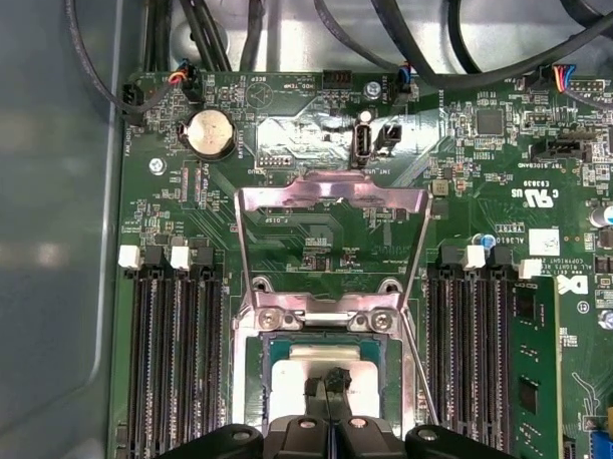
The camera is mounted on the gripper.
Would you say the cpu at column 295, row 369 is behind the point at column 51, row 31, depth-wise, from the camera's view? Return a boolean.
=> true
Would you say the point at column 1, row 420 is behind the point at column 172, row 339, depth-wise, from the camera's view? Return a boolean.
=> false
Would you say the point at column 342, row 9 is behind the motherboard socket at column 252, row 331, depth-wise, from the camera's view? Return a boolean.
=> true
Tell me how far into the scene the point at column 192, row 404 sits, measured from the camera. I need it in centimetres.
=> roughly 16.5 cm
